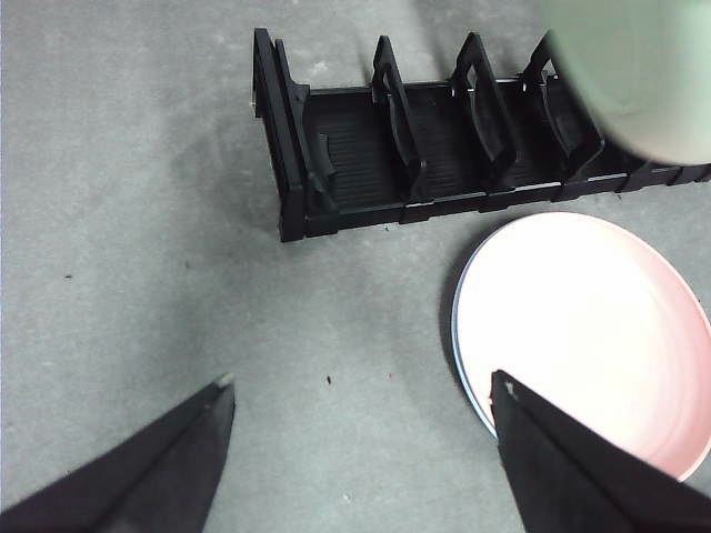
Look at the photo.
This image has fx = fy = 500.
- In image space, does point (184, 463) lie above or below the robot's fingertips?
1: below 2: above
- 1
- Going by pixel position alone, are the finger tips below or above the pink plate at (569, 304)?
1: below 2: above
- 1
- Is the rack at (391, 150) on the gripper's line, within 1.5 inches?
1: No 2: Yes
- 2
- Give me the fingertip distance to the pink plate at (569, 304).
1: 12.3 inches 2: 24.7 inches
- 1
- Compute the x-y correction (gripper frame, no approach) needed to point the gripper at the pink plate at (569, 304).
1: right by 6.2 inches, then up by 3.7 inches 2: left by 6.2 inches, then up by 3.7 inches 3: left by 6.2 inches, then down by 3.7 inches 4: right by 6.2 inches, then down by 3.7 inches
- 4
